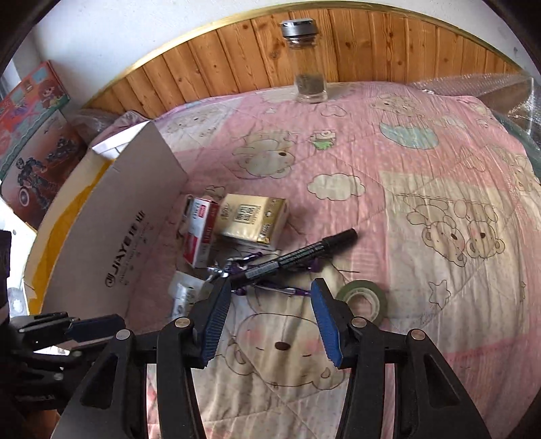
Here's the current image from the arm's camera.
* **camera depth of the surface at column 266, row 395:** 13.6cm
* **the black marker located at column 298, row 253 → the surface at column 116, row 110 length:** 86.0cm
* **green tape roll position in the image:** column 363, row 299
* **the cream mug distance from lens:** Cream mug not visible
